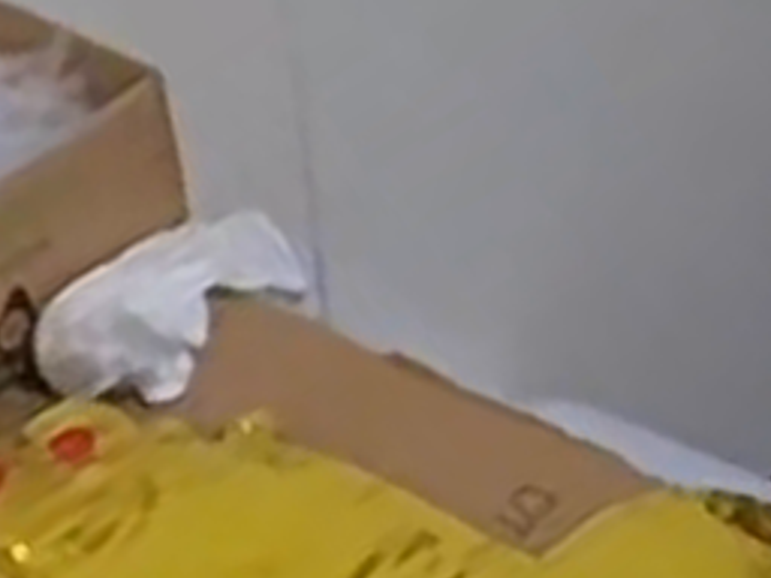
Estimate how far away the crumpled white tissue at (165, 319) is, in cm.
77.0
